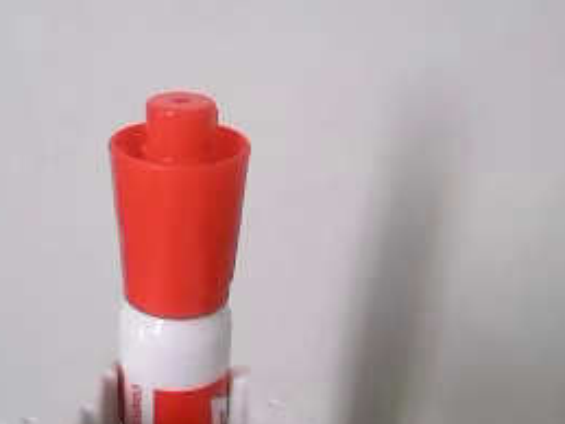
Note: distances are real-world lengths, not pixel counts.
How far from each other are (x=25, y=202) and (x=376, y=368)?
0.387 ft

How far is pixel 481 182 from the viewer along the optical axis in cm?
19.3

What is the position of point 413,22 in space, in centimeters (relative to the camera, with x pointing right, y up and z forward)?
(3.0, 4.3, 18.7)

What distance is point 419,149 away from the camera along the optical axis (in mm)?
195

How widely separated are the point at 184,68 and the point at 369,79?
49mm

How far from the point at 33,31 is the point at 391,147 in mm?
104

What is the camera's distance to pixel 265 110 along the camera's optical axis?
20.2cm

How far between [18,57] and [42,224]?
0.050 meters

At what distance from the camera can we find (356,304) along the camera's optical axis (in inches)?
8.29

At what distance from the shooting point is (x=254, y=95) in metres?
0.202

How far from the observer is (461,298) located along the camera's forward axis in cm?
20.2

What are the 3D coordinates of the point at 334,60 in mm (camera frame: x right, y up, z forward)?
(12, 37, 194)

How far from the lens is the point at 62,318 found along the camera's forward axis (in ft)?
0.787

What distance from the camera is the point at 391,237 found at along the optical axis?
0.202m

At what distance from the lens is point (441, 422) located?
21.5 centimetres

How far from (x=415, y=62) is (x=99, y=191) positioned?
0.096 meters

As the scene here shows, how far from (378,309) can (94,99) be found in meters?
0.099

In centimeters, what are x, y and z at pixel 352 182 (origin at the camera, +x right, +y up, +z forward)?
(1.8, 0.7, 20.2)
